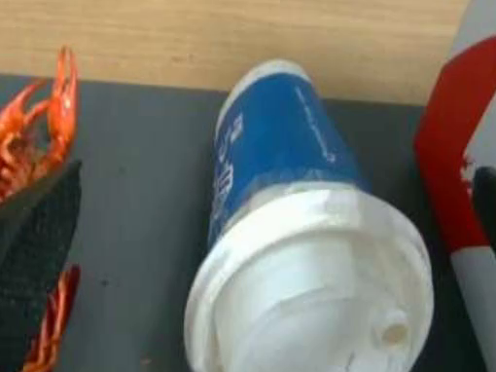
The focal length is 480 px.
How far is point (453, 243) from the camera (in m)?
0.232
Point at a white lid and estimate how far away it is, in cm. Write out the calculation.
Position in the image: (309, 309)
Edges: (209, 253), (409, 369)
Apparent span = √((409 − 209)² + (369 − 253)²) = 231 px
Actual span ≈ 8.0 cm
Distance = focal length × actual span / apparent span = 480 × 8.0 / 231 = 16.6 cm
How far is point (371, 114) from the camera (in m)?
0.319
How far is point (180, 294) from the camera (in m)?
0.230
